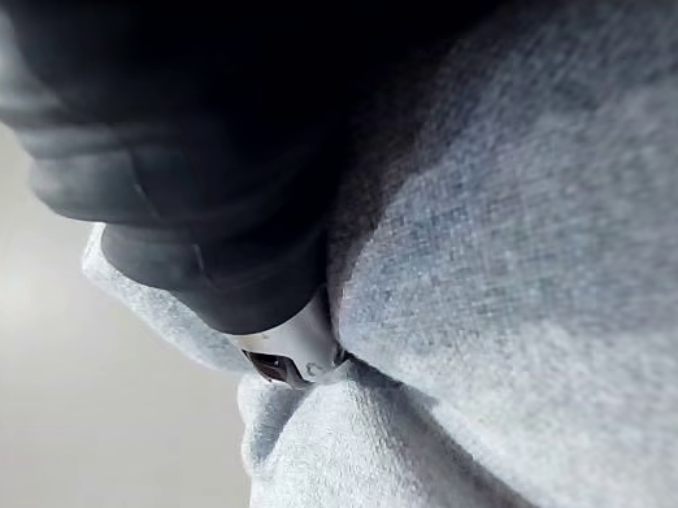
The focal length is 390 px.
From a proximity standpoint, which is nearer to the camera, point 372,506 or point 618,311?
point 618,311

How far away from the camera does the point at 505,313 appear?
0.063 m

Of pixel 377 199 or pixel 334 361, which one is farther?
pixel 334 361

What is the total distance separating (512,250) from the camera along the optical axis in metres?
0.060

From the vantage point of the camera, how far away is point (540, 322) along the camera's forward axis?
60mm

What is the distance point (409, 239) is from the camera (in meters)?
0.068

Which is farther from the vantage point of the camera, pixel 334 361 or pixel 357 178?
pixel 334 361

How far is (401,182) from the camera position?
0.067m

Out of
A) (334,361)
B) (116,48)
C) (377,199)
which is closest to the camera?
(116,48)

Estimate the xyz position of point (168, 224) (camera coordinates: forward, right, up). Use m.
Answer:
(0.063, -0.027, 0.005)

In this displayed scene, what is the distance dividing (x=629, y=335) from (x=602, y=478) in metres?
0.024

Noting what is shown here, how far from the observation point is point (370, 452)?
3.21 inches

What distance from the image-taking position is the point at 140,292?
10.0 cm

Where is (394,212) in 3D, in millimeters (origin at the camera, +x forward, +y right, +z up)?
(68, 9, 7)

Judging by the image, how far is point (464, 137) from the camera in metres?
0.062

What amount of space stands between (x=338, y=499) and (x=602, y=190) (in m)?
0.080

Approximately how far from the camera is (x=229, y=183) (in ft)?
0.199

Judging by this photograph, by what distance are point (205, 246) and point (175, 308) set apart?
0.140 ft

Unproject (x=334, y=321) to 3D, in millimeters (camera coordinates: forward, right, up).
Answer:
(80, -1, -14)

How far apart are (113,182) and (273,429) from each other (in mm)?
97

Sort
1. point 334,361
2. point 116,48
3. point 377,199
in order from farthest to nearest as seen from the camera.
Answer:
point 334,361 > point 377,199 > point 116,48

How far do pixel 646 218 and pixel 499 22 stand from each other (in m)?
0.034

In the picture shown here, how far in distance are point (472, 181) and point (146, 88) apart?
0.047m
